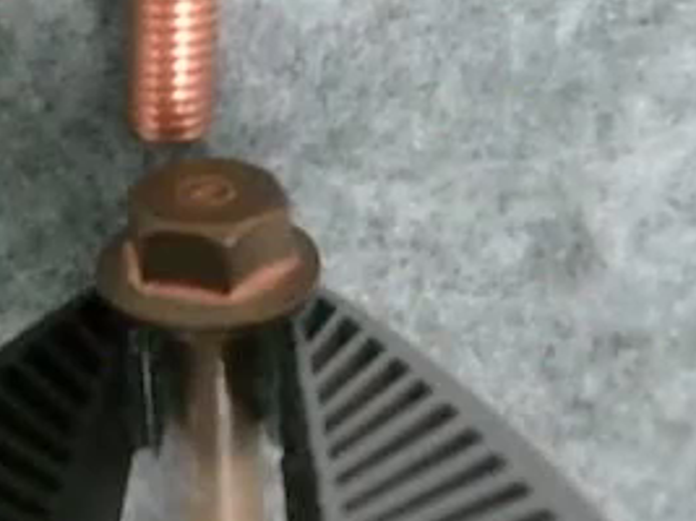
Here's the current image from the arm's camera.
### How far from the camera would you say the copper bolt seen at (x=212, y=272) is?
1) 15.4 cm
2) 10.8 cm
2

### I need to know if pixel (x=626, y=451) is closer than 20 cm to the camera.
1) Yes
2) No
1

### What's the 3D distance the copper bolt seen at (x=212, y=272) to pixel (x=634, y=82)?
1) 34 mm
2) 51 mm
2

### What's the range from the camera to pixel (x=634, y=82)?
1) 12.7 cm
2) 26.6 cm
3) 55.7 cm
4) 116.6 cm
1

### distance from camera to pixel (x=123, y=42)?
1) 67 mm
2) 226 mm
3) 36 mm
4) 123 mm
4

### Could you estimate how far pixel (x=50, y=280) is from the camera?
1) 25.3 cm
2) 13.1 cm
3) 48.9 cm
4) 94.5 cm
2

